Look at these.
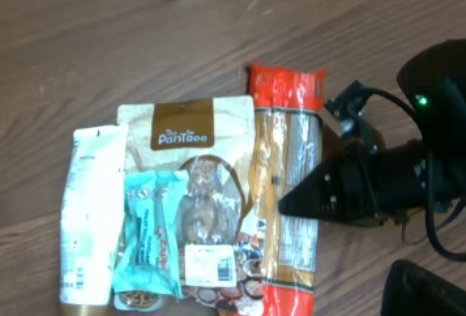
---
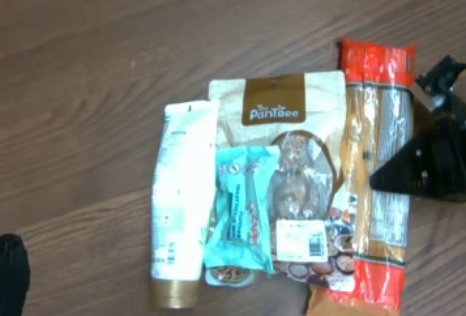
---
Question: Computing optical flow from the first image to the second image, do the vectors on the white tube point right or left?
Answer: right

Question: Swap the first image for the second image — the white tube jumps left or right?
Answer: right

